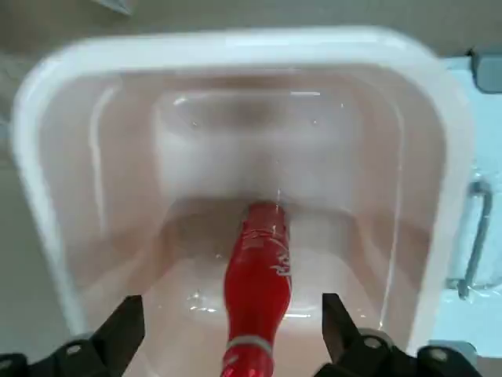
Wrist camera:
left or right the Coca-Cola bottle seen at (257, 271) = right
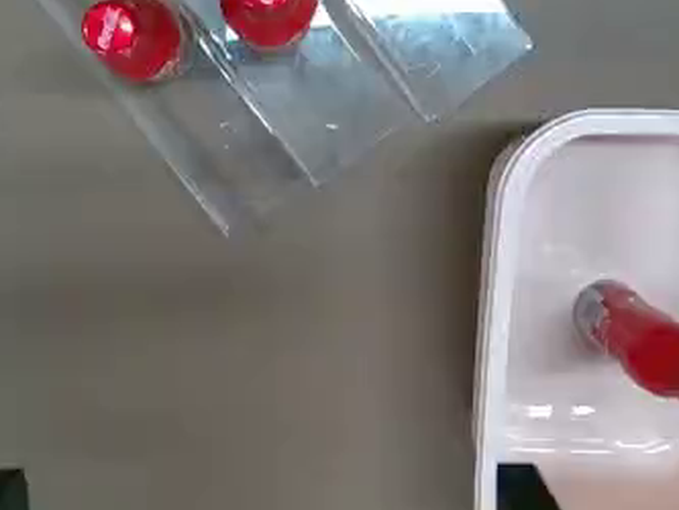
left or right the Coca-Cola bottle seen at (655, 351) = right
